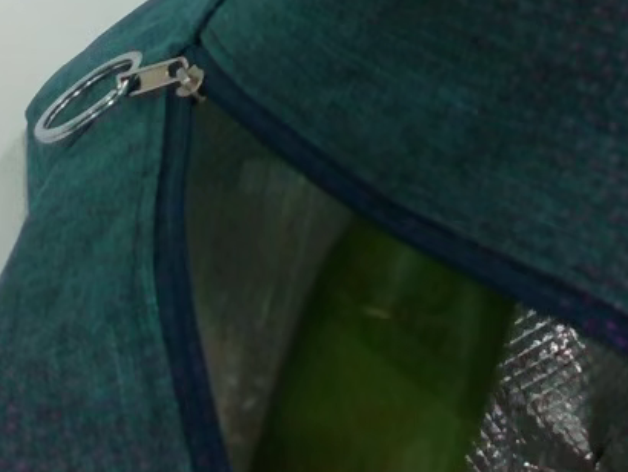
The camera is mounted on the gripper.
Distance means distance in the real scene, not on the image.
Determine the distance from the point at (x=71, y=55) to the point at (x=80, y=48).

approx 0.004 m

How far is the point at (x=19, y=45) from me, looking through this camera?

Roughly 0.262 m from the viewpoint.

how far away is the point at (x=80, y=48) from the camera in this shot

Around 0.275 m.

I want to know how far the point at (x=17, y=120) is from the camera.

The depth is 0.258 m.

